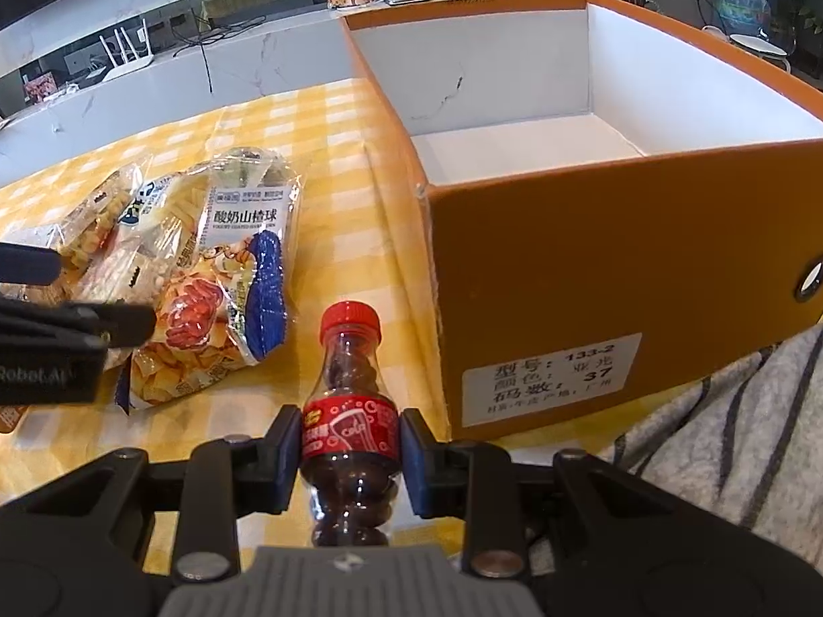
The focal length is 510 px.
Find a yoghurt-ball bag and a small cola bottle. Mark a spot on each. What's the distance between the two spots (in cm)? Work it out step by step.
Yoghurt-ball bag: pixel (246, 211), depth ≈ 28.0 cm
Small cola bottle: pixel (352, 386), depth ≈ 13.2 cm
Offset across the image ≈ 9.4 cm
Depth offset = 28.0 − 13.2 = 14.8 cm
Distance = √(offset across the image² + depth offset²) = √(9.4² + 14.8²) = 17.5 cm
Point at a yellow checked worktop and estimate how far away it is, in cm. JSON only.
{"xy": [347, 131], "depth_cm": 43.8}
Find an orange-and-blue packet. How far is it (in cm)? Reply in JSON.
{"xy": [219, 312], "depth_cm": 22.1}
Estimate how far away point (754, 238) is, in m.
0.132
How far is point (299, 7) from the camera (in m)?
1.642
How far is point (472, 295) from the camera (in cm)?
13.5
